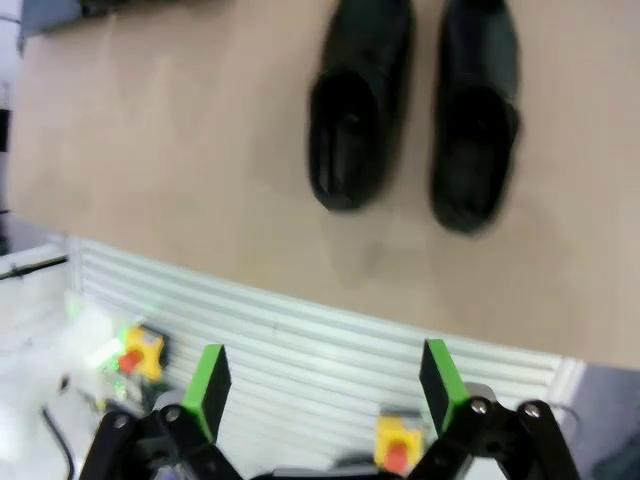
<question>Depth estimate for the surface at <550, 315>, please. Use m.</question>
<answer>0.353 m</answer>
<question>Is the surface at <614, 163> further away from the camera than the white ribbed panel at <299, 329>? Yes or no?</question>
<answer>no</answer>
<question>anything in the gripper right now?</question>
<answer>No, it's empty</answer>
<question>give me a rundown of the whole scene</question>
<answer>A pair of black shoes sits side by side on a tan tabletop, with a white ribbed surface along the table's near edge. Two yellow items with red-orange buttons are beyond the edge, one at the lower left and one at the bottom. Black gripper fingers with green inner faces reach in from the bottom, and the image is a bit blurry.</answer>
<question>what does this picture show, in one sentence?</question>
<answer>A wrist-camera view of an open gripper with green-faced fingers near a tan table that has two black shoes on it.</answer>
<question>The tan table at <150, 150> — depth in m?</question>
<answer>0.438 m</answer>
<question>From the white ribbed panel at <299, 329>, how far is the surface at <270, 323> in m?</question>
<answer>0.051 m</answer>
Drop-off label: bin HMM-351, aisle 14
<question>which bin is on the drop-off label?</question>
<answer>The bin is HMM-351.</answer>
